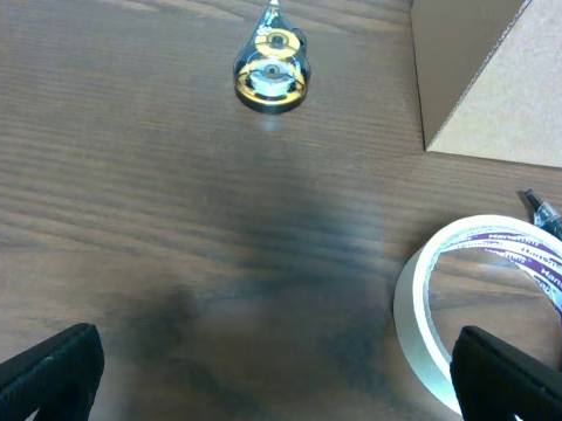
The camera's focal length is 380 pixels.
[INFO] gripper lateral delta to the tape roll at (499, 234): 11 centimetres right
[INFO] the tape roll at (499, 234) observed depth: 18 centimetres
